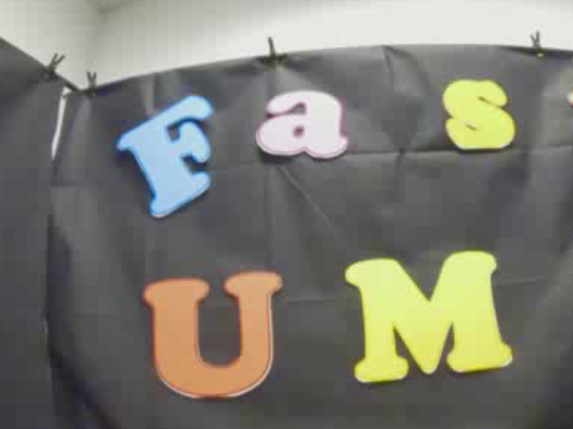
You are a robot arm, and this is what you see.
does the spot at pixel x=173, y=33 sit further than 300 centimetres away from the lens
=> No.
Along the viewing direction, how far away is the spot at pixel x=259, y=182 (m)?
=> Approximately 1.191 metres.
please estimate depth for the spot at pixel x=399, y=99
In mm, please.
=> Approximately 1247 millimetres.
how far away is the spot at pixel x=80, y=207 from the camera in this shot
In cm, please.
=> Approximately 117.5 centimetres.
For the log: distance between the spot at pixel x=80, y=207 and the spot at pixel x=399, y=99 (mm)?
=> Approximately 900 millimetres.
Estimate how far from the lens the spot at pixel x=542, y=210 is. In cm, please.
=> Approximately 105.0 centimetres.
